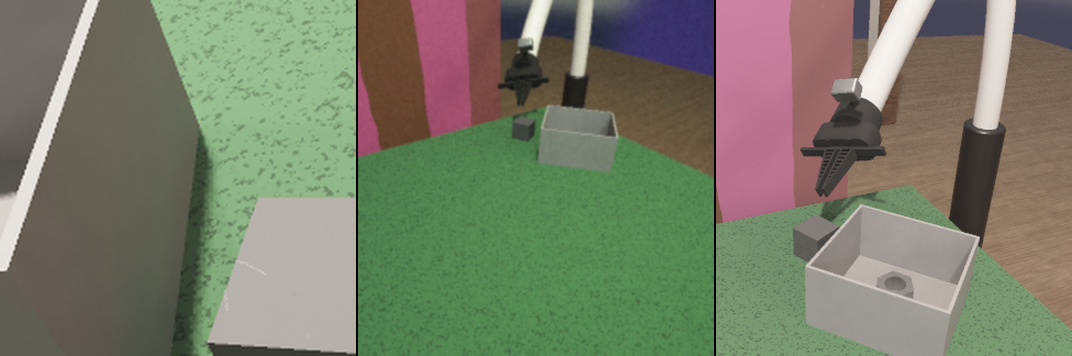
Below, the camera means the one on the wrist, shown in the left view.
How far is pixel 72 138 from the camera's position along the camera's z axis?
17.9 cm

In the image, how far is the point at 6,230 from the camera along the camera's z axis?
152mm

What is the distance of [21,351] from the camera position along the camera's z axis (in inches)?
6.28

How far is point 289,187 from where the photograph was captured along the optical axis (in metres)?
0.249

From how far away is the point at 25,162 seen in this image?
0.974 feet

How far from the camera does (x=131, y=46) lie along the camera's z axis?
0.228 m
